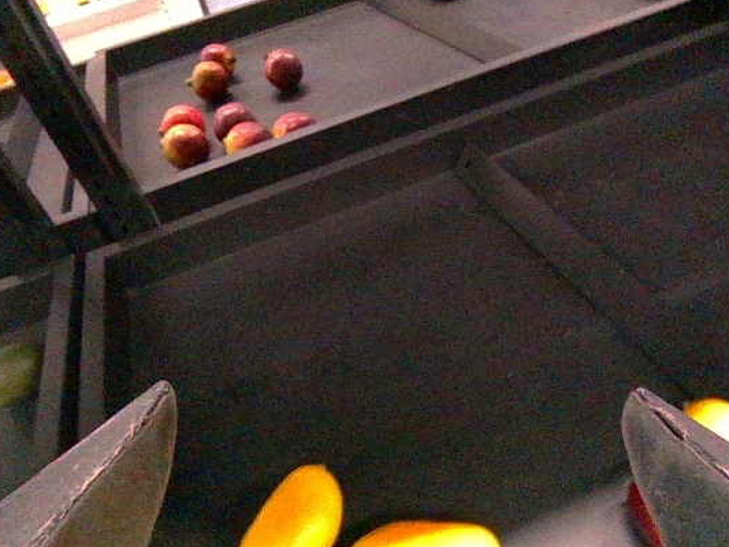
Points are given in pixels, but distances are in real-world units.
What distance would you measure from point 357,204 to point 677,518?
0.753 m

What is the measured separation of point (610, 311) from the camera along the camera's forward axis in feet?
1.971

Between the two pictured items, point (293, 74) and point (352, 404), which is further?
point (293, 74)

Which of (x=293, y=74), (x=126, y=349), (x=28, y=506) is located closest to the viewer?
(x=28, y=506)

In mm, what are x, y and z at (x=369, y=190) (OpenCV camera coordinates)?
(8, -123, 817)

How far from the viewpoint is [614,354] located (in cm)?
56.1

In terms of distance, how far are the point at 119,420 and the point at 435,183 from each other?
0.769 m

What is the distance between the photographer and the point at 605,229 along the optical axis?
706mm

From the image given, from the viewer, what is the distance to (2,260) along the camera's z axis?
72.1 centimetres

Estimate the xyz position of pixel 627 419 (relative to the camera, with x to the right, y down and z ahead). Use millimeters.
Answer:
(49, 27, 102)

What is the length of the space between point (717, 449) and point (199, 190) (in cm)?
78.6

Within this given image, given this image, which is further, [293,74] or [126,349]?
[293,74]

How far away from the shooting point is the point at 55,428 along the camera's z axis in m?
0.528

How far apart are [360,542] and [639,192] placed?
1.922ft

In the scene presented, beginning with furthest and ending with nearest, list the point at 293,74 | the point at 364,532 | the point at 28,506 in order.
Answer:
the point at 293,74 → the point at 364,532 → the point at 28,506

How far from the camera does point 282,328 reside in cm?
66.0

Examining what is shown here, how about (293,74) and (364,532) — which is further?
(293,74)

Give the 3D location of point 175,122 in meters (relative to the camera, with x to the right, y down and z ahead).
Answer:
(-0.377, -0.302, 1.085)

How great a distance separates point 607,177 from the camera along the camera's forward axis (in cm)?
77.7

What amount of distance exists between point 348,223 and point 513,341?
305 mm

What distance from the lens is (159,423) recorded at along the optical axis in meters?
0.089

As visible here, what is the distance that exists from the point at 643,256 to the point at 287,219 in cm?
47.1

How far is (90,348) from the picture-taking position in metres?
0.609
